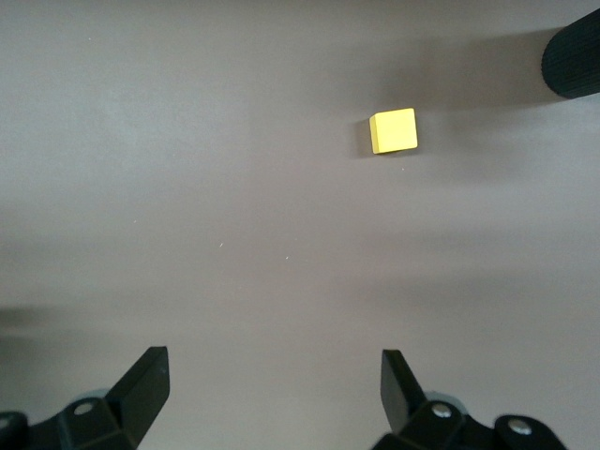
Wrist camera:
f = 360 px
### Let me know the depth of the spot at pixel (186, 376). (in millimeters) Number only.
577

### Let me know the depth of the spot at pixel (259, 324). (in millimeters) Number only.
560

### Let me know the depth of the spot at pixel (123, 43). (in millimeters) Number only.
496

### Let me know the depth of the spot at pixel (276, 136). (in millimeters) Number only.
514

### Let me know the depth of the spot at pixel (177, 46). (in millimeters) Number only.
496

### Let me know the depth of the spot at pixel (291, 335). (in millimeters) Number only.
562

